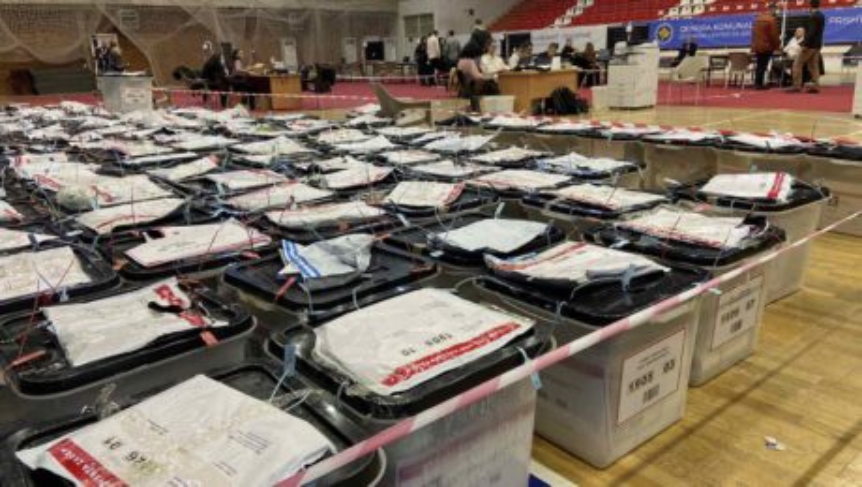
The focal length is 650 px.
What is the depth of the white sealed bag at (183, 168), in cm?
296.1
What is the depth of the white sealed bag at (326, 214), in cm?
214.1
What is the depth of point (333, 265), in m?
1.624
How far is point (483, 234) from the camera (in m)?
1.847
